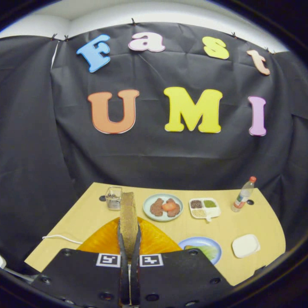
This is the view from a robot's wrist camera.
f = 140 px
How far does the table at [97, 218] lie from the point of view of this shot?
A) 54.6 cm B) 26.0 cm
A
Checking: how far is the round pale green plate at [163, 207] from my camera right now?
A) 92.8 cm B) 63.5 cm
B
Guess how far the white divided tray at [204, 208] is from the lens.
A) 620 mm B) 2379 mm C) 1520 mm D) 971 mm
A
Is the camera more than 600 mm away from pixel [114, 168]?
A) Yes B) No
A
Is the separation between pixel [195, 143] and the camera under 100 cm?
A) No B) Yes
B
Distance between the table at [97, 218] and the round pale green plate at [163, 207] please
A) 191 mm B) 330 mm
B
